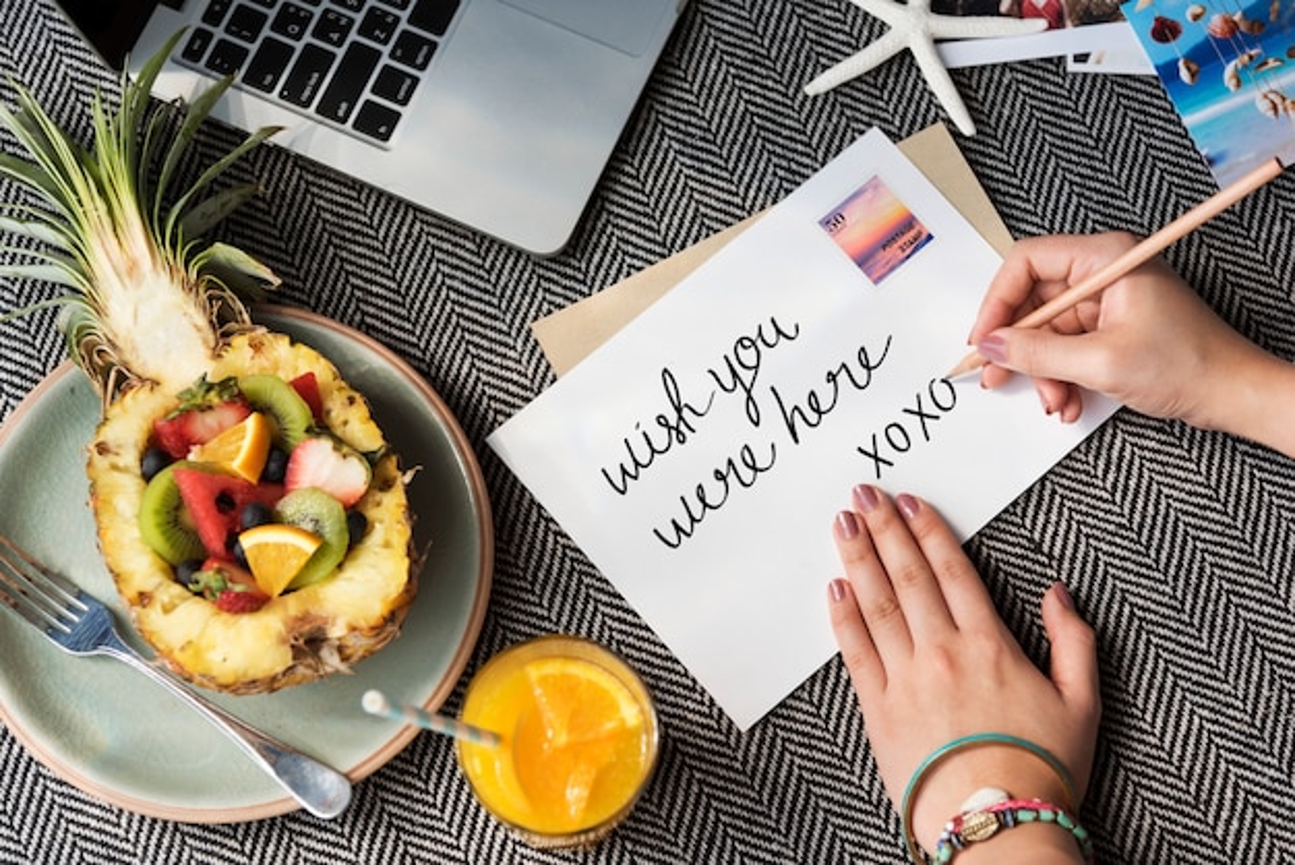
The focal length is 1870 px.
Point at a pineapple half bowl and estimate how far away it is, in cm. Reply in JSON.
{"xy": [294, 613], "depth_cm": 69.5}
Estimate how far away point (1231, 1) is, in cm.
81.6
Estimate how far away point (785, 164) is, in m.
0.811
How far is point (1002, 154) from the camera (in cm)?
81.2
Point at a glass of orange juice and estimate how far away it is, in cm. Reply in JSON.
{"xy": [559, 739], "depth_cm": 73.7}
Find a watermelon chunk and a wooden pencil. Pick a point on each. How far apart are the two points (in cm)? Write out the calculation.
Watermelon chunk: pixel (220, 505), depth: about 69.8 cm
Wooden pencil: pixel (1136, 253), depth: about 74.2 cm
Difference in the image plane: about 36.7 cm
Depth difference = 74.2 - 69.8 = 4.4 cm
Distance = sqrt(difference in the image plane^2 + depth difference^2) = sqrt(36.7^2 + 4.4^2) = 37.0 cm
